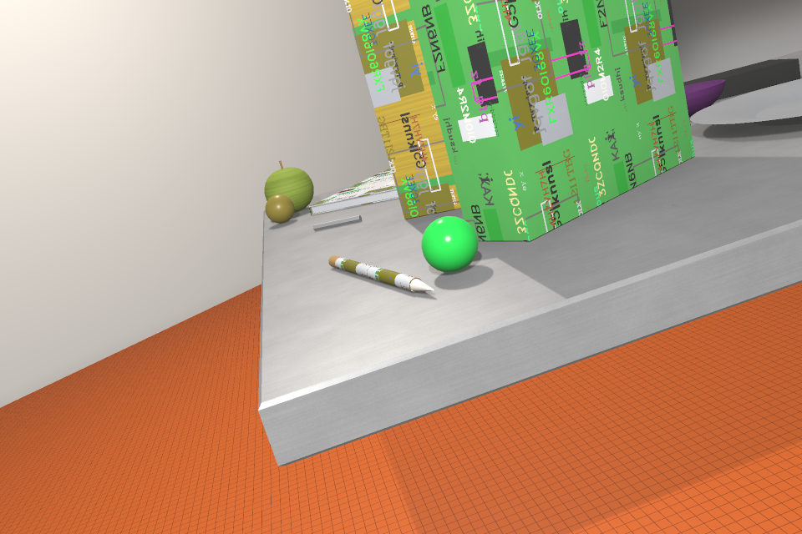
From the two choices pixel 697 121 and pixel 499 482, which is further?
pixel 499 482

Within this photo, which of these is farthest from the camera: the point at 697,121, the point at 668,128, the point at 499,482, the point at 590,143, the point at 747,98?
the point at 499,482

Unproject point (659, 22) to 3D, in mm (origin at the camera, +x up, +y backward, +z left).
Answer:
(174, -458, -183)

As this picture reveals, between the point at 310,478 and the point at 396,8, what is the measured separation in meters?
1.312

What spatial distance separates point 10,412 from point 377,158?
273.7 centimetres

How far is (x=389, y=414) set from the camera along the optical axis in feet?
0.894

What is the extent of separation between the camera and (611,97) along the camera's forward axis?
428 mm

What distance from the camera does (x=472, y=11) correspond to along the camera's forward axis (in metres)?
0.356

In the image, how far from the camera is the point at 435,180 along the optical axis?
0.548 m

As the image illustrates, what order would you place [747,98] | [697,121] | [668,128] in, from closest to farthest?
[668,128]
[697,121]
[747,98]

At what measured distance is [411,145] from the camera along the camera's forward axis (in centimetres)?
54.5

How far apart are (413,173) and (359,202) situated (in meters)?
0.191

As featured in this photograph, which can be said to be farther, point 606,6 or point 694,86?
point 694,86

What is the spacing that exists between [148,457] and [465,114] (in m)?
1.880

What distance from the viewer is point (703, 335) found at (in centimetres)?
174.2

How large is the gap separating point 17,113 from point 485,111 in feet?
10.488

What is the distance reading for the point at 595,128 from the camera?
0.419 meters

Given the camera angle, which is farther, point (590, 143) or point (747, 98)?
point (747, 98)

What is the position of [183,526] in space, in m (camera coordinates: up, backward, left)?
(-0.615, -1.534, 0.516)

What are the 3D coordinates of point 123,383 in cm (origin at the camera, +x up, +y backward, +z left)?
(-49.1, -272.7, 117.1)

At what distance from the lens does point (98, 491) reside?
183.0cm

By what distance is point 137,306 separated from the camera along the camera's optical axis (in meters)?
3.325

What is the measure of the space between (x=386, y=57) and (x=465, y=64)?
17.0 cm
